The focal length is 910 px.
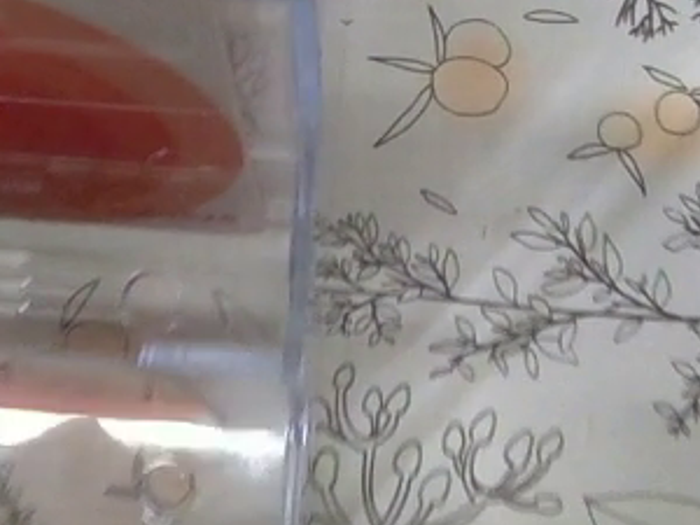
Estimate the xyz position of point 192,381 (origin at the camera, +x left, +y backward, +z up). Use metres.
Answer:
(0.022, -0.128, -0.016)

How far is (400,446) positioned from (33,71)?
78 millimetres

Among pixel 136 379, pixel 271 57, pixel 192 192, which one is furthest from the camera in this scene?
pixel 136 379

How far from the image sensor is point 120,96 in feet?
0.236

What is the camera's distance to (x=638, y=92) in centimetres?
13.3

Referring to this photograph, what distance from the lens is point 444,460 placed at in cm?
12.9

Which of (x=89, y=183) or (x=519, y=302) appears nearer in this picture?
(x=89, y=183)

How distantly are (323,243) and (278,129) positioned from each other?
0.174 feet

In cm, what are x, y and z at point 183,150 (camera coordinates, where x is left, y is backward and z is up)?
(1.5, -8.1, 1.0)

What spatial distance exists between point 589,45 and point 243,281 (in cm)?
6.1

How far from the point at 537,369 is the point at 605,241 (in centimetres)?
2.1

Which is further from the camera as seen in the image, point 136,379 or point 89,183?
point 136,379

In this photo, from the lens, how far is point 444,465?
128mm

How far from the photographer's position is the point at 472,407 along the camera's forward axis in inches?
5.09

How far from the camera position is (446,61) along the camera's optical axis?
0.437 feet

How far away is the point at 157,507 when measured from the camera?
5.02 inches

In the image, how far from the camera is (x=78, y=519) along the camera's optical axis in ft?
0.418

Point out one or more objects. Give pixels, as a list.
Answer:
- clear plastic rack (264,388)
